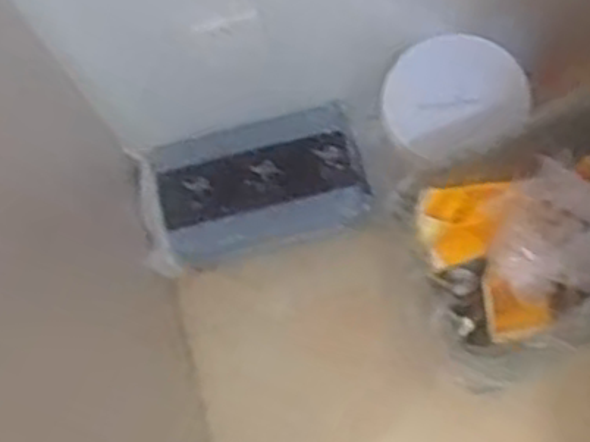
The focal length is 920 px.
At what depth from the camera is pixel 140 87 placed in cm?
121.9

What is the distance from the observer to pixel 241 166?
133.7cm

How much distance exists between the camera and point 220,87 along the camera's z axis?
125.3 cm

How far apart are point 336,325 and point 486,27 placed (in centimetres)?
47.6

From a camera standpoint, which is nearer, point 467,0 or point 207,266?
point 467,0

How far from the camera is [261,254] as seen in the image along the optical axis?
1.36m

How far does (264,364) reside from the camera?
53.25 inches

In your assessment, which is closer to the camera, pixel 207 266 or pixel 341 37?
pixel 341 37

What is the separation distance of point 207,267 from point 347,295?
0.680ft

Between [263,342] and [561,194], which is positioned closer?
[561,194]

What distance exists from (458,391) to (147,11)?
2.159 ft

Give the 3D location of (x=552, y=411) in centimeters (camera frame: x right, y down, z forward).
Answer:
(36.0, 26.7, 123.7)

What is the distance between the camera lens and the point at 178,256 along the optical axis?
1350 mm

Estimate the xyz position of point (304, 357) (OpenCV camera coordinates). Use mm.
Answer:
(14, 202, 1356)

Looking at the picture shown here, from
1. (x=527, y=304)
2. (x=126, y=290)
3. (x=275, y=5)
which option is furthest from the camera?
(x=126, y=290)

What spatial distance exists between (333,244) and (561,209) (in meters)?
0.39

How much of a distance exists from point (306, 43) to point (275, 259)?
32.3cm

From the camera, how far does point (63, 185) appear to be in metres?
1.28

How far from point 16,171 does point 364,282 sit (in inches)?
19.44

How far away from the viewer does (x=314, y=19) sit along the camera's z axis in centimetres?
118.8

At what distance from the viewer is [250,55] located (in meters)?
1.21

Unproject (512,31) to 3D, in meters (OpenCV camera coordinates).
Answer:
(0.300, -0.261, 1.268)

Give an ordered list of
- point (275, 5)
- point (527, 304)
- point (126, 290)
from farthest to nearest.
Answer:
point (126, 290) → point (275, 5) → point (527, 304)
